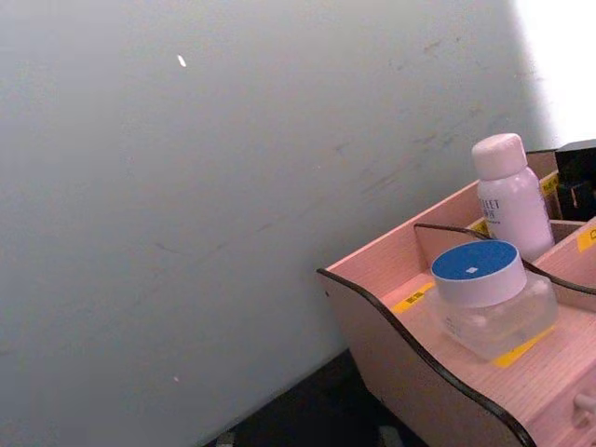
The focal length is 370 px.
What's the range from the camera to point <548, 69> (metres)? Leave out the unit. 0.475
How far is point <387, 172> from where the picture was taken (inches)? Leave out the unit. 16.5
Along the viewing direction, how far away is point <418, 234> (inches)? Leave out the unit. 15.4
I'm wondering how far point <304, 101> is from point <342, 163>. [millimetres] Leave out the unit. 77
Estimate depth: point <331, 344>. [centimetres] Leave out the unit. 44.4
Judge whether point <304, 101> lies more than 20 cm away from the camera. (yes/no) Yes.
